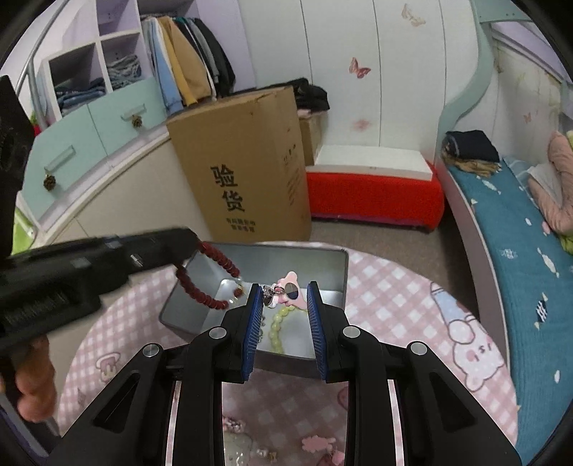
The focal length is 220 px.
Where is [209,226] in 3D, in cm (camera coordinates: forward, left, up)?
(108.9, 37.3, 6.4)

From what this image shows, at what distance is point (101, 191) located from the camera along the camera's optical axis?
539 mm

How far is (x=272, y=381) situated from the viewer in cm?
16.7

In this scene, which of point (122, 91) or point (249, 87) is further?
point (249, 87)

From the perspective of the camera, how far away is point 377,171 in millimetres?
1024

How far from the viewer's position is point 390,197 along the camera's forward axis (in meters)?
1.05

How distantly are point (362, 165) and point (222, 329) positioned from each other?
1141mm

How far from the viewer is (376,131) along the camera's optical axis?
1.15m

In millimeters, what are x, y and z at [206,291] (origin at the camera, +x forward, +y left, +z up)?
(224, 81, -56)

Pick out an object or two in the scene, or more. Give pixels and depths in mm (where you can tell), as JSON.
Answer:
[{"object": "pink checked cloth", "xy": [394, 297], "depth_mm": 204}, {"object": "red bench", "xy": [372, 197], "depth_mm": 1089}, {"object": "cardboard carton", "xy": [243, 161], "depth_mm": 745}, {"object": "box", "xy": [337, 272], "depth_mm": 197}, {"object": "pale green bead bracelet", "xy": [277, 326]}, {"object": "metal clasp", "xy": [268, 294], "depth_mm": 128}]

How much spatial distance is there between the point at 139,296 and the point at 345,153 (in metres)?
1.22

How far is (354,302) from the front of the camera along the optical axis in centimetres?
21.2

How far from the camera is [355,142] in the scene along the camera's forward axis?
125.6 cm

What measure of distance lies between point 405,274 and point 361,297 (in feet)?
0.20

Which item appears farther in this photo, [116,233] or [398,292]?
[116,233]

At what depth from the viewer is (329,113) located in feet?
3.83

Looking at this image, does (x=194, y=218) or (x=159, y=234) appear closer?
(x=159, y=234)

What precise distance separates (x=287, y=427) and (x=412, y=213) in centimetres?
121.4
